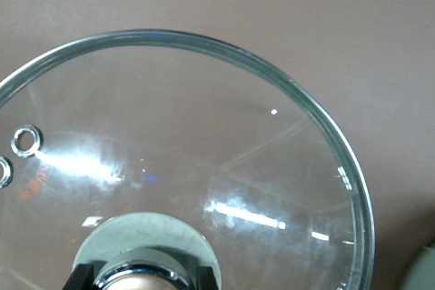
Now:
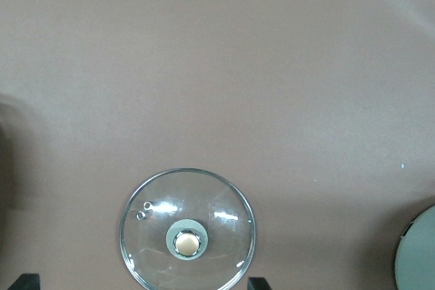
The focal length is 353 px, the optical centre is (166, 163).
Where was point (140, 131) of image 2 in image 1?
[75, 17]
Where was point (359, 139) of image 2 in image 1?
[406, 92]
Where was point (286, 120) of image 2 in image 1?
[301, 41]
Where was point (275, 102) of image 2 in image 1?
[291, 8]
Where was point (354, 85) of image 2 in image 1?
[427, 2]
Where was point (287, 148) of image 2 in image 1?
hidden
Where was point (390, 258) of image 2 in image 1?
[398, 272]
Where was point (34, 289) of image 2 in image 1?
on the gripper
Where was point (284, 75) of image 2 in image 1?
out of view
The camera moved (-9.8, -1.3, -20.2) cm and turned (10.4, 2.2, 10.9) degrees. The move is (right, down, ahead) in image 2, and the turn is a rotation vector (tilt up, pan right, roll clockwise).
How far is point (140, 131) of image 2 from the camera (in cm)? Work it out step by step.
Match in image 1: (75, 17)
Lens distortion: small
Corrected for the turn = (75, 17) rotated by (-10.4, -2.2, -10.9) degrees = (46, 106)
Disparity in x = 46 − 140 = -94 px
Pixels from centre = 46 − 166 = -120 px
Depth = (focal length × move right − pixels from centre × move ahead) ÷ disparity = (353 × (-9.8) − (-120) × (-20.2)) ÷ (-94) = (-3459.4 − 2424) ÷ (-94) = -5883.4 ÷ (-94) = 62.6 cm
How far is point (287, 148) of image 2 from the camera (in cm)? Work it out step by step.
Match in image 1: hidden, so can't triangulate
Depth by eye ≈ 61.8 cm
